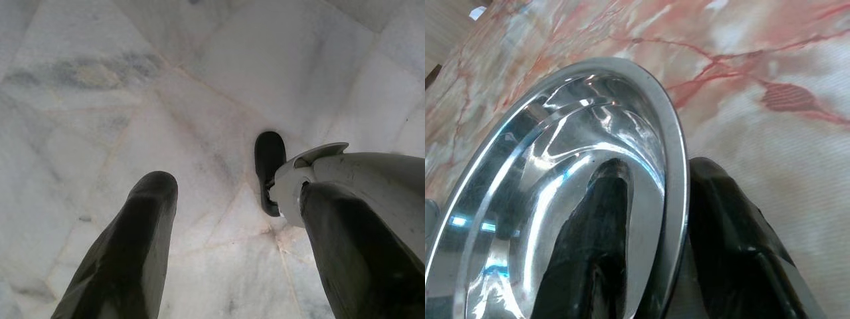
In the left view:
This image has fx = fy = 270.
Operator: What's the as-the-crow-flies distance from the pale tiled floor seen at 133,99 to the surface at 74,42?
A) 0.190 metres
B) 0.290 metres
Robot: A
Operator: How far from the camera would you say the pale tiled floor seen at 133,99 is?
A) 0.640 metres
B) 0.323 metres
Robot: A
Operator: Camera-to-surface at 94,78 range?
A) 0.969 metres
B) 0.643 metres
Robot: B
Operator: distance camera the surface at 235,22
A) 0.608 metres
B) 0.308 metres
Robot: A
Operator: Need depth of the surface at 74,42 from the camera.
A) 0.635 metres
B) 0.200 metres
C) 0.356 metres
Robot: A
Operator: What is the depth value of the surface at 277,54?
A) 0.137 metres
B) 0.611 metres
C) 0.290 metres
Robot: B
Operator: Which is nearer in depth, the surface at 13,306 or the surface at 394,52?
A) the surface at 394,52
B) the surface at 13,306
Robot: A
